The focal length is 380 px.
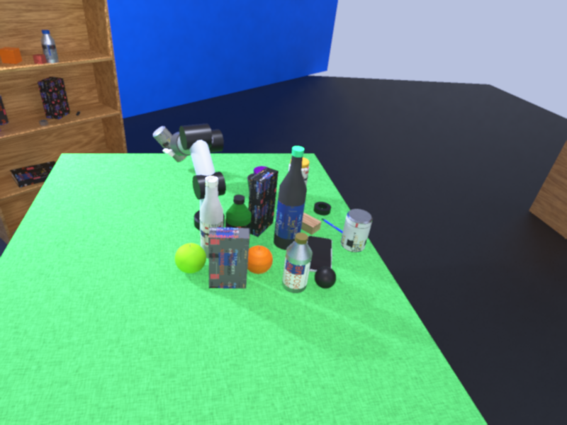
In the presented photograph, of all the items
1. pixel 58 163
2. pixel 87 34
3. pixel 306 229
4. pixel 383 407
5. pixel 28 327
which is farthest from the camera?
pixel 87 34

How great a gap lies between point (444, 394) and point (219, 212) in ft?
2.113

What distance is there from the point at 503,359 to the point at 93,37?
96.04 inches

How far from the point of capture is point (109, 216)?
1.162 metres

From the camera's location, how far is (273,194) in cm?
114.0

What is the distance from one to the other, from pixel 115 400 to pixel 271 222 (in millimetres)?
647

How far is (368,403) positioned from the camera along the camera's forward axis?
0.743 meters

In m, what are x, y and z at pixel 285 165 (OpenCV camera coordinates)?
(0.007, -0.192, 1.571)

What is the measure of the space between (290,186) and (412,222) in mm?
1696

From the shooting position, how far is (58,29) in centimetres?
184.7

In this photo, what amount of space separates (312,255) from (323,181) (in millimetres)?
468

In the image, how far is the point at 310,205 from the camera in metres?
1.328

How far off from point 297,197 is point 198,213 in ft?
1.076

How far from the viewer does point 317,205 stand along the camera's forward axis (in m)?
1.296

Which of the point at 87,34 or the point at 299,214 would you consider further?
the point at 87,34

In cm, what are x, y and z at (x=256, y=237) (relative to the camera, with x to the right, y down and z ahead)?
(-7.9, 7.5, 114.7)

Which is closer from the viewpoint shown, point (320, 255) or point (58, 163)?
point (320, 255)

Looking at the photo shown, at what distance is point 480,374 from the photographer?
1.569m

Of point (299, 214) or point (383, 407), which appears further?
point (299, 214)

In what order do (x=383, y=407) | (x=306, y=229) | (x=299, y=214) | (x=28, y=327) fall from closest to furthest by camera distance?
(x=383, y=407) → (x=28, y=327) → (x=299, y=214) → (x=306, y=229)

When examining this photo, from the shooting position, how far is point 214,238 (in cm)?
87.0

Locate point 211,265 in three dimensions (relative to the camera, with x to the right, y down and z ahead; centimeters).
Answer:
(-17.1, 12.5, 91.3)

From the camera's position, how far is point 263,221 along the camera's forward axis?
3.746 feet
